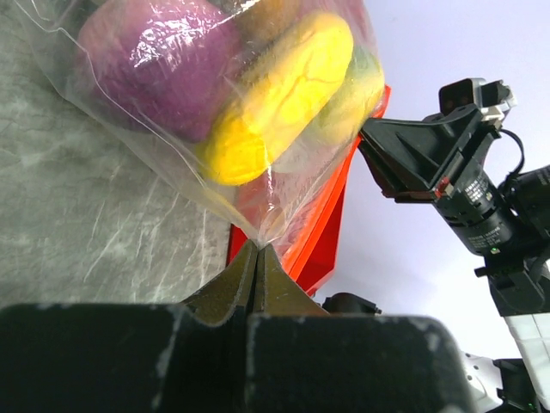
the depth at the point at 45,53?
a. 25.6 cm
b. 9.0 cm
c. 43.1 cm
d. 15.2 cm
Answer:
d
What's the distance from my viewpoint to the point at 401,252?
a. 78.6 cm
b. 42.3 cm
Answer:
a
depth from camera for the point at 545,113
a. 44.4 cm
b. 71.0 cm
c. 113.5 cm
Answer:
b
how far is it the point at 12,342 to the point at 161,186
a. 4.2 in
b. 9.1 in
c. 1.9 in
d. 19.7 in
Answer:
b
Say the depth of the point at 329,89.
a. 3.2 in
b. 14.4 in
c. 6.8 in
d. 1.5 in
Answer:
c
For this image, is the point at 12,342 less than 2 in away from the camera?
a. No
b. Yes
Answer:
b
